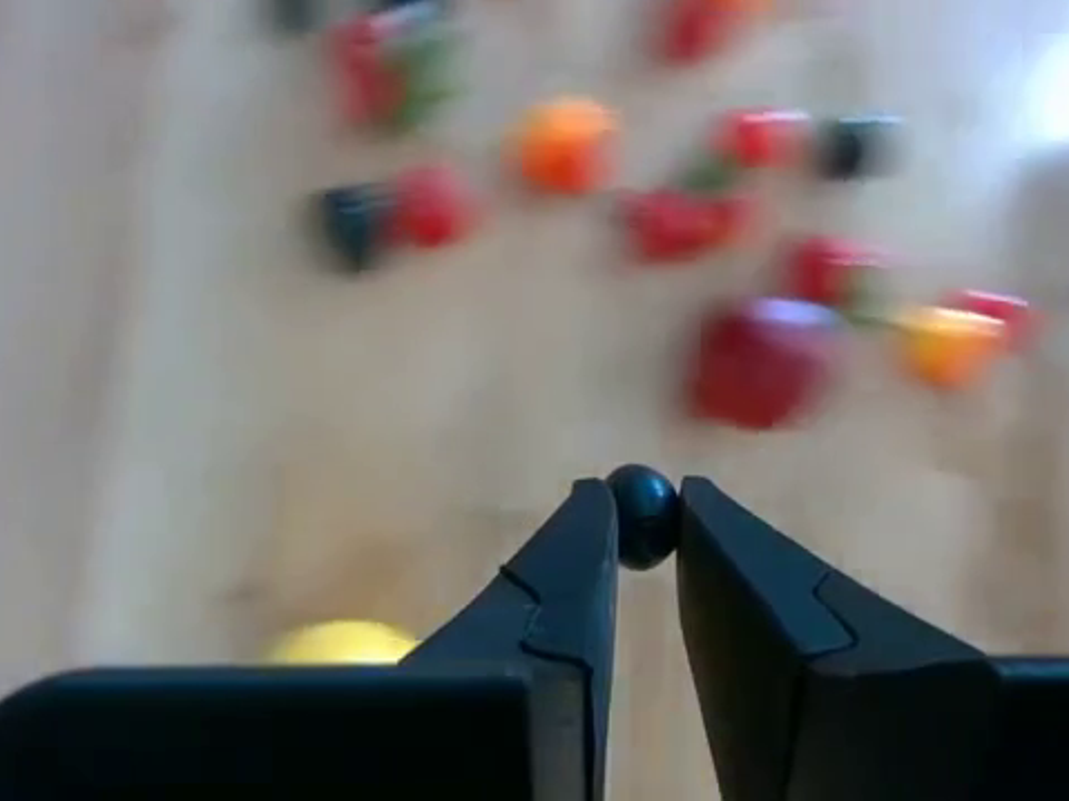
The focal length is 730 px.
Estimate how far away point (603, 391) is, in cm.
25.8
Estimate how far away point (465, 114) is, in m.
0.25
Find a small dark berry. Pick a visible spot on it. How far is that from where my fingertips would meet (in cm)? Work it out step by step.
Where the fingertips would meet: at (659, 521), depth ~ 10.9 cm
Small dark berry: at (639, 512), depth ~ 10.3 cm
Ahead = object depth - fingertip depth = 10.3 - 10.9 = -0.6 cm
Right of the fingertips ~ -0.3 cm
Down from the fingertips ~ -0.2 cm
Total distance = sqrt(ahead**2 + right**2 + down**2) = sqrt((-0.6)**2 + (-0.3)**2 + (-0.2)**2) = 0.7 cm
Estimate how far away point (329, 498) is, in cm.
23.0
